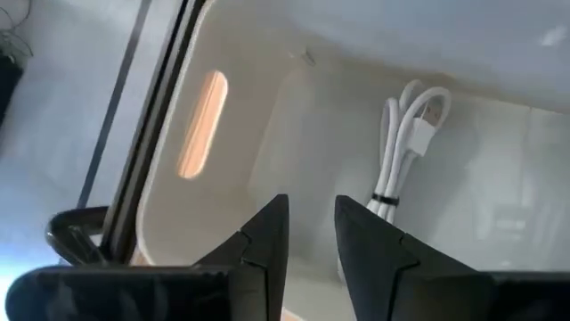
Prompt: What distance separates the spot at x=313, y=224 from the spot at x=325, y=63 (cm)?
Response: 10.0 cm

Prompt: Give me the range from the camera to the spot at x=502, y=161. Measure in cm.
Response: 14.5 cm

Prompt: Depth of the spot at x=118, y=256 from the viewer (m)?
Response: 0.235 m

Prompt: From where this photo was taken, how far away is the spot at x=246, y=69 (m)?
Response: 0.159 m

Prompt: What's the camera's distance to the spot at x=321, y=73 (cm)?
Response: 18.4 cm

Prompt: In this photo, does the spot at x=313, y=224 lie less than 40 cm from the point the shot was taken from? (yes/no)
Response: Yes

